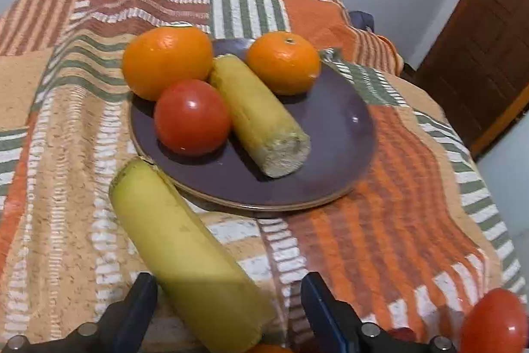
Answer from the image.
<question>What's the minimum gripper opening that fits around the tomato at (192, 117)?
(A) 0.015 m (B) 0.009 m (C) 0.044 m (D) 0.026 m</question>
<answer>(C) 0.044 m</answer>
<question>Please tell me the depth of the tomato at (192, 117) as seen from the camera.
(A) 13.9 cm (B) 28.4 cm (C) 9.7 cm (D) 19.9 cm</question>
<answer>(A) 13.9 cm</answer>
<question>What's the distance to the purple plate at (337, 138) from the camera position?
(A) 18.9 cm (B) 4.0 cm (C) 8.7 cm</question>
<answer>(A) 18.9 cm</answer>
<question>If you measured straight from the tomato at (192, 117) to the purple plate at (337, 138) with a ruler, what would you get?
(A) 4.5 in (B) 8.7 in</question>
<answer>(A) 4.5 in</answer>
